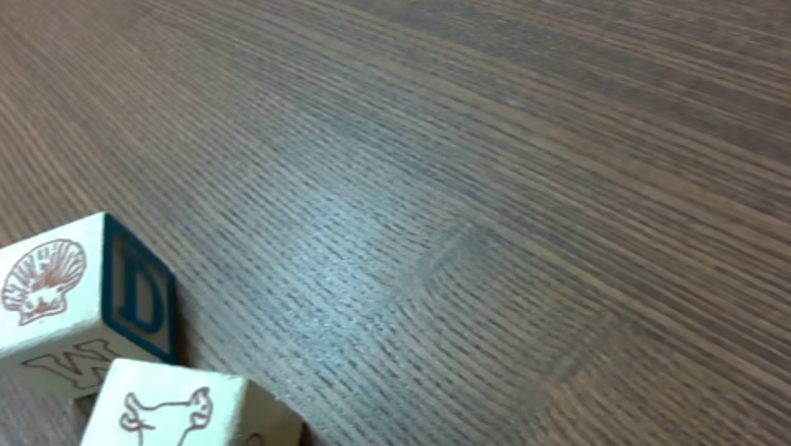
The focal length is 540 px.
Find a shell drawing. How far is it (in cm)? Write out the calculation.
Pixel: (46, 274)
Endpoints: (17, 310), (80, 247)
Apparent span = sqrt((80 - 17)^2 + (310 - 247)^2) = 89 px
Actual span: about 1.9 cm
Distance from the camera = focal length * actual span / apparent span = 540 * 1.9 / 89 = 11.5 cm
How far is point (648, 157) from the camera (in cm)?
12.2
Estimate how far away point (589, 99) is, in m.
0.134
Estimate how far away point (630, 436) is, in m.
0.098
